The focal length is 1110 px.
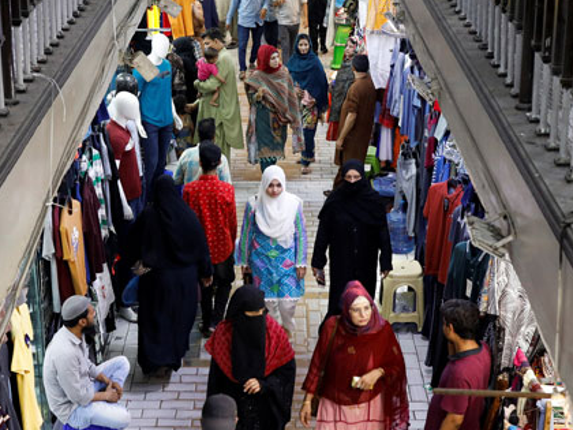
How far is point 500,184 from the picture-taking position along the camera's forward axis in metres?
4.36

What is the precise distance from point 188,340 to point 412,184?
2.46 meters

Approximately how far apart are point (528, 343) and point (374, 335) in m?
0.82

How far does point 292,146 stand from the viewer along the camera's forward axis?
40.1 feet

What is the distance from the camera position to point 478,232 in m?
4.37

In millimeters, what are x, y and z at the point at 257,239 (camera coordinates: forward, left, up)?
(7910, 209, -174)

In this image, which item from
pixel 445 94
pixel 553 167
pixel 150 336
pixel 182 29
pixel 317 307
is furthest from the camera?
pixel 182 29

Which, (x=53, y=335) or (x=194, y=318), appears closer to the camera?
(x=53, y=335)

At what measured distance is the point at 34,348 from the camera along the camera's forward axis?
6.46 meters

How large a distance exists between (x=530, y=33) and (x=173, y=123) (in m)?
6.85

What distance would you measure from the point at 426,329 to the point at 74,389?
3.18 metres

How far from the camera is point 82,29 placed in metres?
5.42

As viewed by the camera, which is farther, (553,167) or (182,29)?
(182,29)

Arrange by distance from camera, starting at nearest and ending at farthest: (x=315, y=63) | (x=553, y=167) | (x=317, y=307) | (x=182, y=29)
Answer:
(x=553, y=167), (x=317, y=307), (x=315, y=63), (x=182, y=29)

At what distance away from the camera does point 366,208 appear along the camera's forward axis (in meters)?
7.90

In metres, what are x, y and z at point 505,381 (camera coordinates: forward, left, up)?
(6.05, -1.18, -0.90)

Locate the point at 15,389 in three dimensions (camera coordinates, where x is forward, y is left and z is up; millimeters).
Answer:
(5924, 1446, -932)

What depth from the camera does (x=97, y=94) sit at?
237 inches

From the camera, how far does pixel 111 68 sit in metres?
6.47

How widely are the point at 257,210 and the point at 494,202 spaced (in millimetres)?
3546

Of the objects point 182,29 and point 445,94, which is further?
point 182,29

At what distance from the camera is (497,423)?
6038 mm

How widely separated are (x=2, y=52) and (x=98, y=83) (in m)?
1.79
